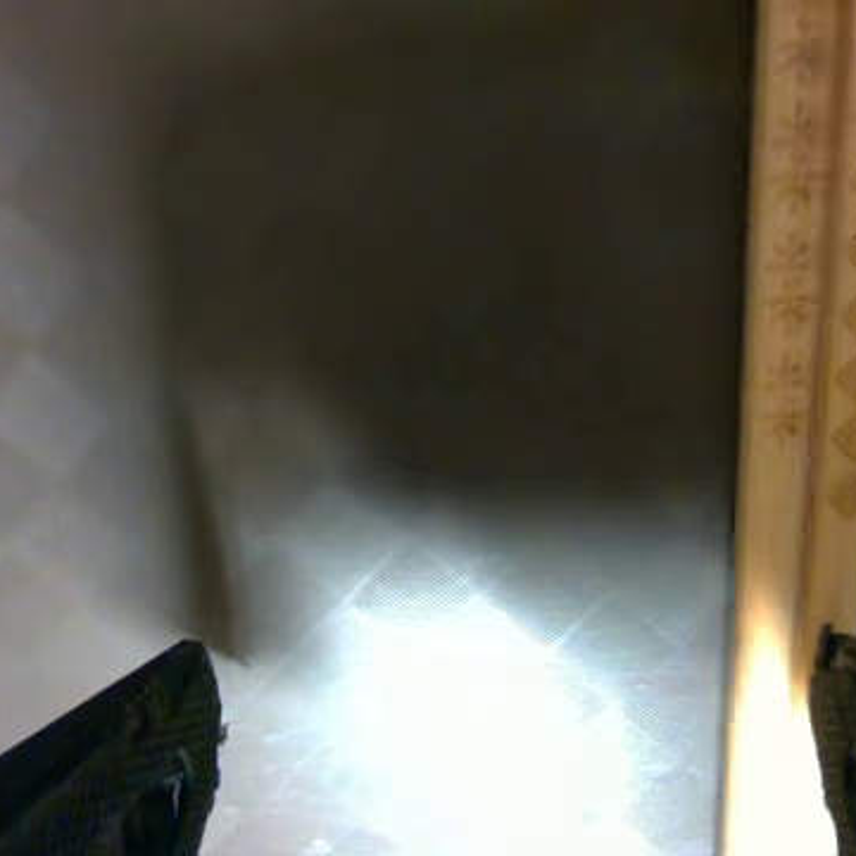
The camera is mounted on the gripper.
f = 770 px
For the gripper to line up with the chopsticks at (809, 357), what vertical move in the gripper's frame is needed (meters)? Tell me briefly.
0.042 meters up relative to the gripper axis.
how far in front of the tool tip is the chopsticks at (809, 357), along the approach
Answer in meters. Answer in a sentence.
It's 0.011 meters.
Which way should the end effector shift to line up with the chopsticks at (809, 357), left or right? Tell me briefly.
Going by the photo, right.
